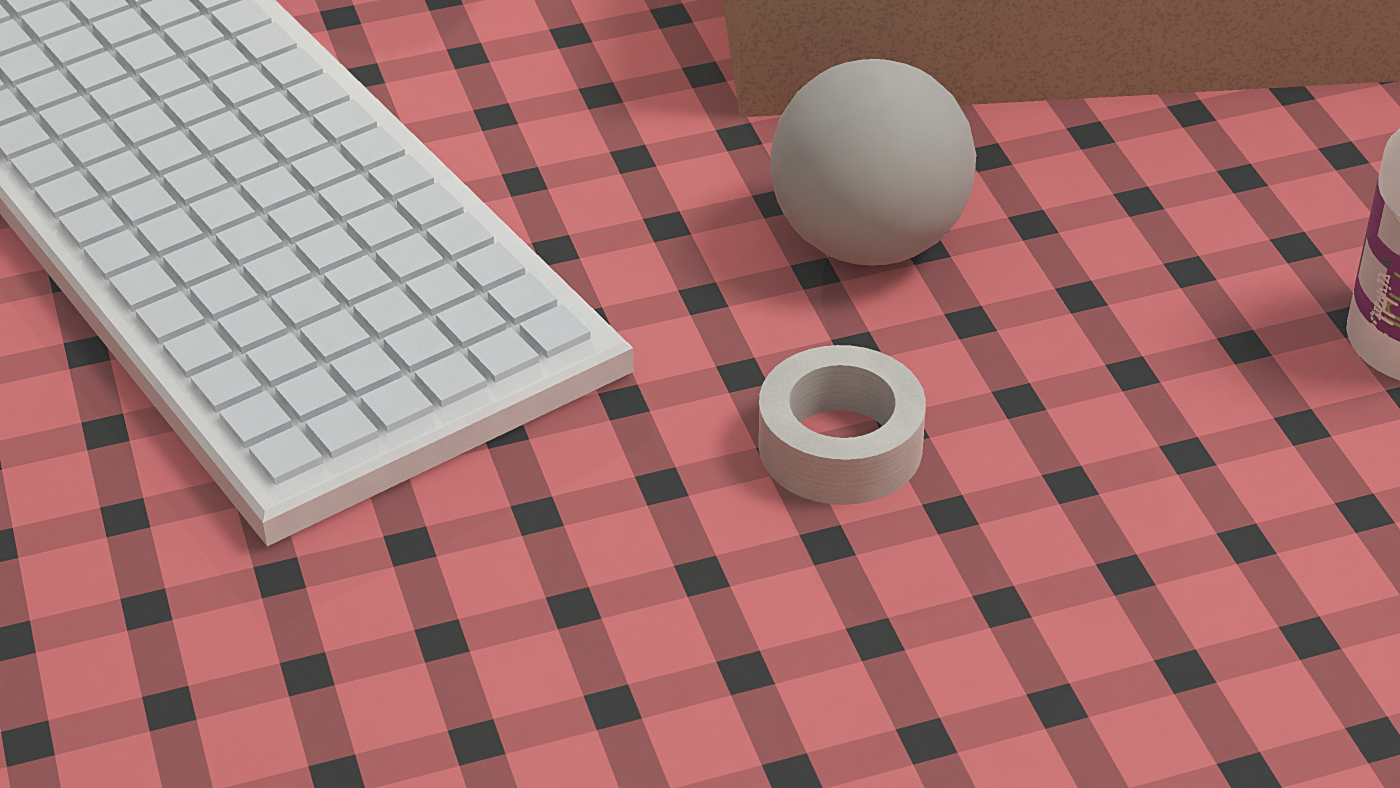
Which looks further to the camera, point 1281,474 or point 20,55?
point 20,55

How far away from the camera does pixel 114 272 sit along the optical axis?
82.4 cm

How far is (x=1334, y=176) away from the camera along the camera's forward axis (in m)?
0.880

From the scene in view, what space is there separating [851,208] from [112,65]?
279 millimetres

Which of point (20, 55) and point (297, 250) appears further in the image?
point (20, 55)

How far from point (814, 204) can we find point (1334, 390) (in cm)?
17.3

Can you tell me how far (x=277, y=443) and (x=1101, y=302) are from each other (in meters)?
0.269

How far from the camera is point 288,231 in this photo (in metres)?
0.837

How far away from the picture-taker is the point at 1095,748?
0.699m

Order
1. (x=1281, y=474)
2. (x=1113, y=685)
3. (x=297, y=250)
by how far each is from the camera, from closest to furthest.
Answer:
(x=1113, y=685), (x=1281, y=474), (x=297, y=250)

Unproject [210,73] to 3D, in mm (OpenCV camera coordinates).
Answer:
(-172, -112, 901)

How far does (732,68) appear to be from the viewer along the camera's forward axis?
92.9cm

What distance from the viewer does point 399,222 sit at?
2.755 ft

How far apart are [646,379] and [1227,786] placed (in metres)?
0.227

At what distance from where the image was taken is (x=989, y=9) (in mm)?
884

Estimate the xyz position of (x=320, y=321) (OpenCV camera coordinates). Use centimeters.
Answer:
(-11.9, -2.3, 80.4)

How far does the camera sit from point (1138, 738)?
0.701 m

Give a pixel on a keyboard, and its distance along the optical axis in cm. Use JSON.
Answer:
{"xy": [276, 252], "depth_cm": 82.9}
